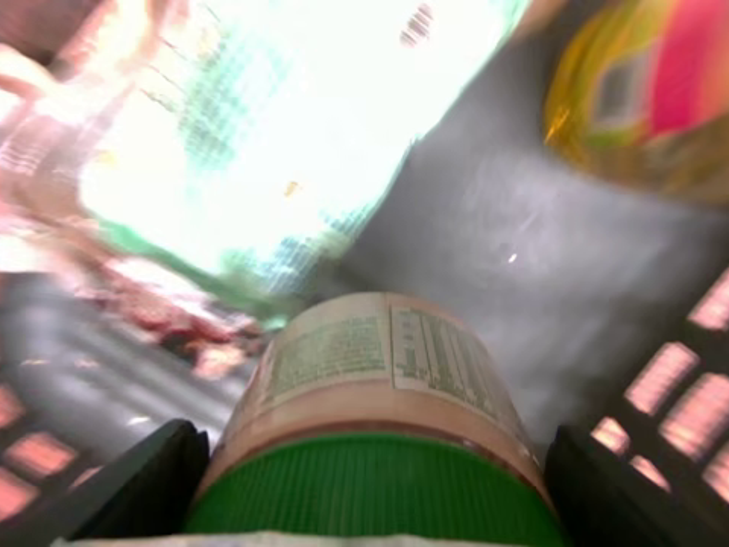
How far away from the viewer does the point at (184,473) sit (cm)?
~8.6 cm

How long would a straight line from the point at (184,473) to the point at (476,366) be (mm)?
~59 mm

